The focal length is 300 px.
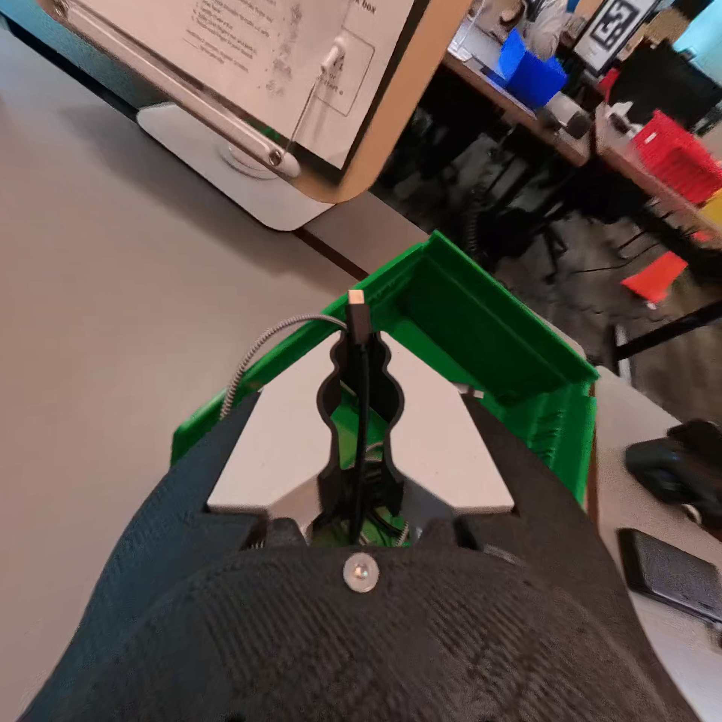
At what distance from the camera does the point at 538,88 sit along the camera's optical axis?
1155 millimetres

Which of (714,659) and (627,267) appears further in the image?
(627,267)

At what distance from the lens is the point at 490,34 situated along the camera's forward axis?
1.363 metres

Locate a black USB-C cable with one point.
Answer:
(356, 316)

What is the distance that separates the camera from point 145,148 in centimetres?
34.2

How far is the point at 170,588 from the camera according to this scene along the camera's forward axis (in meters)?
0.051

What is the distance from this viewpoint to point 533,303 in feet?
6.123

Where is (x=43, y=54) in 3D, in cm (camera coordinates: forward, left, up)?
(36.2, 37.9, 36.6)

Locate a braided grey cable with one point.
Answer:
[244,365]

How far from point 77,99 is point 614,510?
77.3cm

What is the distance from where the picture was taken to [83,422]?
8.22 inches

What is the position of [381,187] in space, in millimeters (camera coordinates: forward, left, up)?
(1785, -121, 1020)

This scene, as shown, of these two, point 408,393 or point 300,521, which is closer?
point 300,521

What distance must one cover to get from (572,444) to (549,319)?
6.245 feet

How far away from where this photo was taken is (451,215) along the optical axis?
6.353ft

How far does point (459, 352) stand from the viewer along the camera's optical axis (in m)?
0.357

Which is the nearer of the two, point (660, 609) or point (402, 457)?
point (402, 457)

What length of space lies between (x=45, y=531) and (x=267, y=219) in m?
0.329

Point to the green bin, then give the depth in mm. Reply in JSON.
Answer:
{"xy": [468, 313], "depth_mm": 324}

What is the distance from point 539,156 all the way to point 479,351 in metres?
1.353
